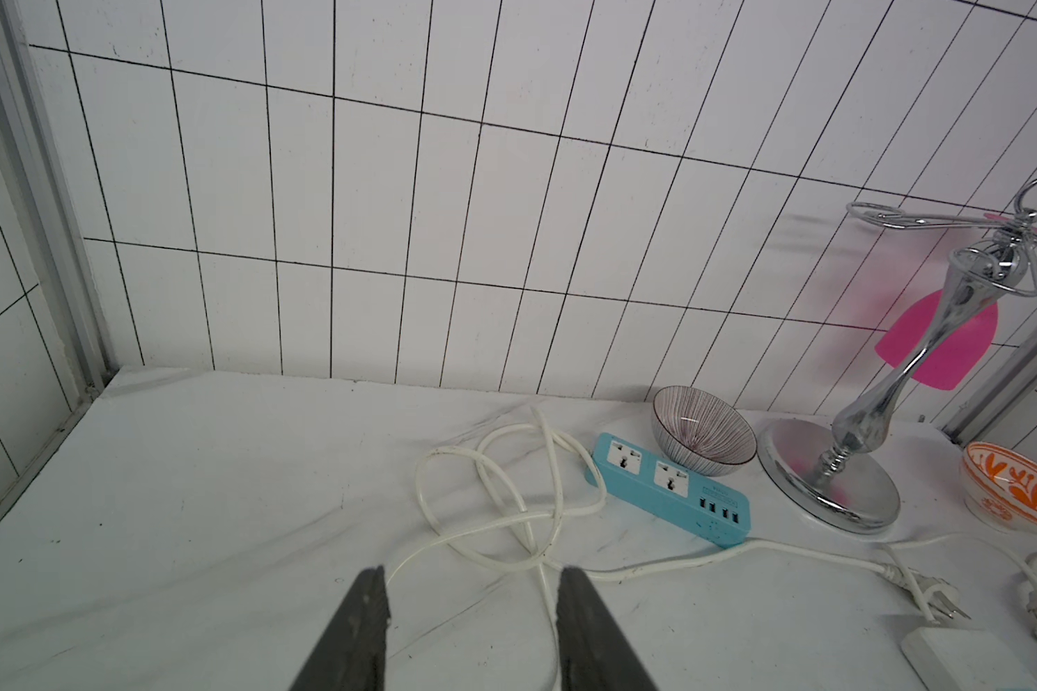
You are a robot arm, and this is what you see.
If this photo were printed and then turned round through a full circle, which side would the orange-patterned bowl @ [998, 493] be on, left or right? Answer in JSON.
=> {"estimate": "right"}
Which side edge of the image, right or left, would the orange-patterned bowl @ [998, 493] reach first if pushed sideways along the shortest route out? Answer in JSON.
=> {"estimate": "right"}
